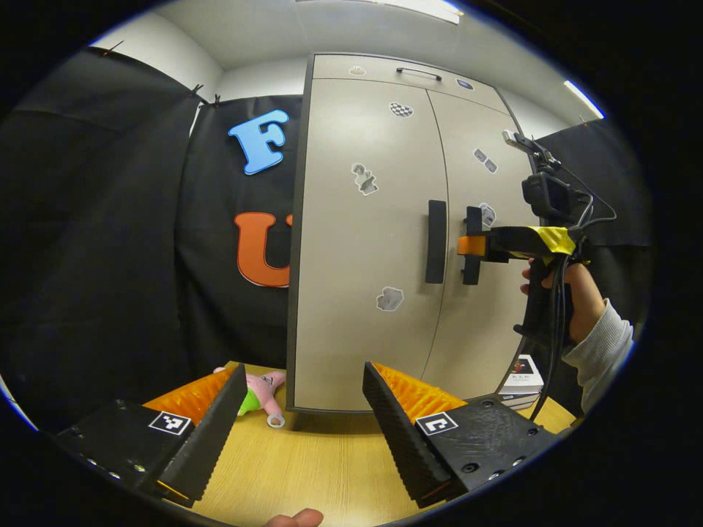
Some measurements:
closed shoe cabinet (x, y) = x=358, y=241
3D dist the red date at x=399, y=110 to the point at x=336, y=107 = No red date in this image.
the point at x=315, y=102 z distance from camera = 35.8 centimetres.
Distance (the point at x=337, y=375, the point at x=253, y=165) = 87.6 centimetres.
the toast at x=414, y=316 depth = Not visible.
